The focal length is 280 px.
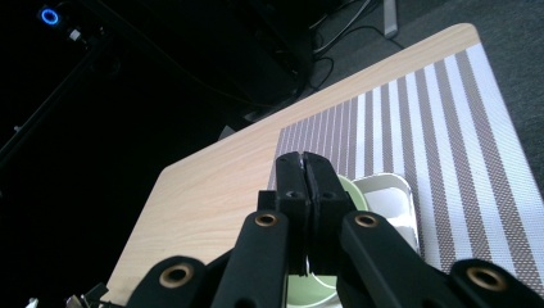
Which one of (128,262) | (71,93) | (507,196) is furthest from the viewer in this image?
(71,93)

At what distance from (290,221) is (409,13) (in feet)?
5.910

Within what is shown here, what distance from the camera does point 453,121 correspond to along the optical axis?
11.08 inches

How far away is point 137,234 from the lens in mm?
705

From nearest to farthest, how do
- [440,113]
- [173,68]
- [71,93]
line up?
[440,113] < [71,93] < [173,68]

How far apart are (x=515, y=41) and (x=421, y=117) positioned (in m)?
1.065

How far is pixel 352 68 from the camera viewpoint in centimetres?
160.4

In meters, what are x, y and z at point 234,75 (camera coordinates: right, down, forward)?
(-0.218, -0.474, 1.657)

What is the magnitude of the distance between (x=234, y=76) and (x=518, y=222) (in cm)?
159.8

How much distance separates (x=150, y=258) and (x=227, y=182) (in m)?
0.245

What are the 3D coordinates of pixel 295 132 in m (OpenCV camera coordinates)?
(0.041, -0.036, 0.463)

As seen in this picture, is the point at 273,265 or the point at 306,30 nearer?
the point at 273,265

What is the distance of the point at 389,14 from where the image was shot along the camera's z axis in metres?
1.593

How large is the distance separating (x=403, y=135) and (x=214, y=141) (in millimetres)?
1546

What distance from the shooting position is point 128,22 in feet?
4.340

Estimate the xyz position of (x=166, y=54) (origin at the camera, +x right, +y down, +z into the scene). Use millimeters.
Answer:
(-560, -537, 1484)

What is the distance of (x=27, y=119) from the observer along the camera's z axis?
1.064 metres

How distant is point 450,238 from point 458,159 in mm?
75

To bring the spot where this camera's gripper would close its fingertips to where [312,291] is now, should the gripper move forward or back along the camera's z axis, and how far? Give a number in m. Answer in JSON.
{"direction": "forward", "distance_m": 0.146}

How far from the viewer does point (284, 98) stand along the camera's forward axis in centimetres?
180.7

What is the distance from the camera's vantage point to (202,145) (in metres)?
1.680

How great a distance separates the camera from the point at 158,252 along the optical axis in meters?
0.576

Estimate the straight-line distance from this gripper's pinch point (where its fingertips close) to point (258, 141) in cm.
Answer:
42.3

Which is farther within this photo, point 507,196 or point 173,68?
point 173,68

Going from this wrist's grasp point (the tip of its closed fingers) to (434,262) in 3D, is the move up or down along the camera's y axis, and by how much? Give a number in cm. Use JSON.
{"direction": "down", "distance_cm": 8.0}

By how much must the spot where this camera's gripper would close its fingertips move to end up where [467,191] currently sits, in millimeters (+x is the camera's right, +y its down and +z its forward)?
(160, 24, 126)

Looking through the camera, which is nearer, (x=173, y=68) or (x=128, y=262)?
(x=128, y=262)
